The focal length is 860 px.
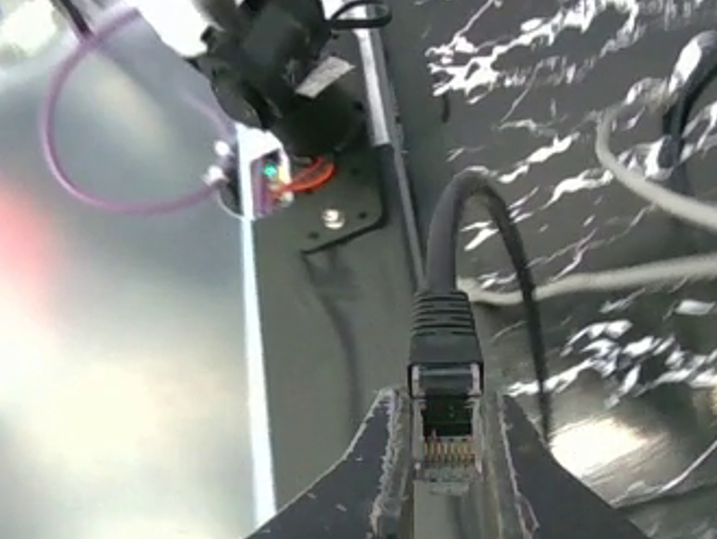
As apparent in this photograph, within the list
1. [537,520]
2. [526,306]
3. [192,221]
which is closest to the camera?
[537,520]

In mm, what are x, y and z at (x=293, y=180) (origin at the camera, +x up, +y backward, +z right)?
(67, -660, -47)

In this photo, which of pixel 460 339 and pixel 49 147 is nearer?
pixel 460 339

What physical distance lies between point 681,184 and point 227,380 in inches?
13.27

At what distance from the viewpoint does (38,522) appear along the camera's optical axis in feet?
2.128

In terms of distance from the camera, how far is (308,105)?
1.984ft

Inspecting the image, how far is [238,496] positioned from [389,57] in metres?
0.353

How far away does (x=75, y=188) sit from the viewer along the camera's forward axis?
803 mm

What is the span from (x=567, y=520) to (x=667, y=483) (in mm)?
391

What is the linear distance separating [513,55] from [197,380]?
33.0cm

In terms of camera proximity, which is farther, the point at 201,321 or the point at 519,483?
the point at 201,321

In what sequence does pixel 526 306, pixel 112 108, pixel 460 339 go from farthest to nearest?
pixel 112 108
pixel 526 306
pixel 460 339

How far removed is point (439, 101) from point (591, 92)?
11.8cm

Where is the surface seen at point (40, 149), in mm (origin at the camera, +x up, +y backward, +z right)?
(114, -860, -301)

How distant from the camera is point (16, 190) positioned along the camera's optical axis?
2.778 feet

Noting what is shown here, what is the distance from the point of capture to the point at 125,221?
2.463 feet

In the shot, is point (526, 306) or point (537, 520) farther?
point (526, 306)

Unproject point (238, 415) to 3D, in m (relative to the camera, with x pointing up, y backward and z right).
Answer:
(-0.101, -0.600, -0.081)

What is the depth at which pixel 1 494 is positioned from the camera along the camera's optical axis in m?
0.680

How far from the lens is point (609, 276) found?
509 millimetres

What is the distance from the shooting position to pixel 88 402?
2.225 feet

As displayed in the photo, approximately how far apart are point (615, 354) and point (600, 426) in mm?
44

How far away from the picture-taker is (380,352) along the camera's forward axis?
56.5 cm
